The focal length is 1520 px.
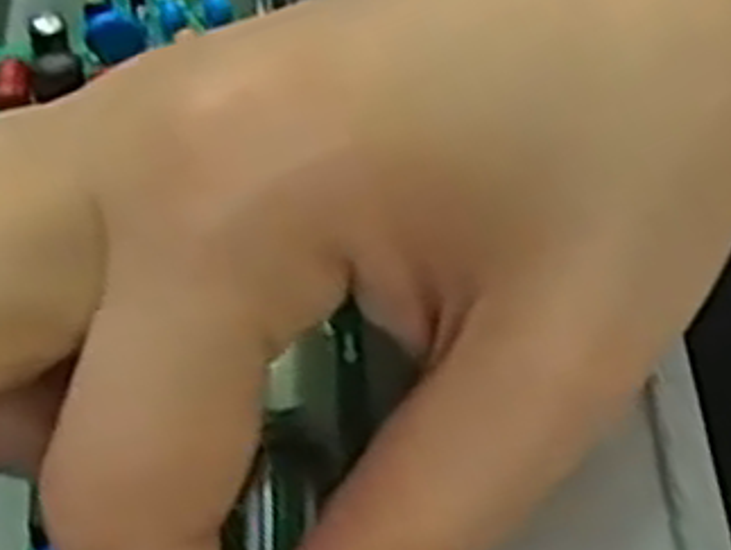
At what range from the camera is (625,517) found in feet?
0.675

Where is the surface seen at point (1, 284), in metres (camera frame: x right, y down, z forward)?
(-0.040, 0.001, 0.172)

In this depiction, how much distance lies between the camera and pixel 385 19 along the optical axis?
17.4cm

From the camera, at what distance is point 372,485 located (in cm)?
18.0

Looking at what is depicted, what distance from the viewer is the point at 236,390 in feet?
0.544

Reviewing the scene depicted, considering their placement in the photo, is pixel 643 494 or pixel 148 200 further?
pixel 643 494

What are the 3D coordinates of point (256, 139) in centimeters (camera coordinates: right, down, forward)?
(-1.1, -1.4, 16.1)

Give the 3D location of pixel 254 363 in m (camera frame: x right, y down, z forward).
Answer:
(-0.012, 0.009, 0.166)

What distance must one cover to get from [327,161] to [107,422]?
0.036 meters

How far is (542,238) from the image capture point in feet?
0.568

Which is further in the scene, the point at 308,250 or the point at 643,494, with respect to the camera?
the point at 643,494

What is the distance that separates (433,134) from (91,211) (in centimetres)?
4.0

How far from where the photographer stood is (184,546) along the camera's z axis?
0.550 feet

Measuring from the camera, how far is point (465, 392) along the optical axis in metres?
0.177

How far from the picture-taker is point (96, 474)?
0.542 ft

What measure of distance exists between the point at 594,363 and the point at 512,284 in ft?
0.046

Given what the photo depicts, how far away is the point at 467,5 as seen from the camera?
0.180 meters

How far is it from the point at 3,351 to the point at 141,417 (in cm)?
2.0

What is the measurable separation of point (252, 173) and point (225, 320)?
1.6 cm

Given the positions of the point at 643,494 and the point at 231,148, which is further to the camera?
the point at 643,494
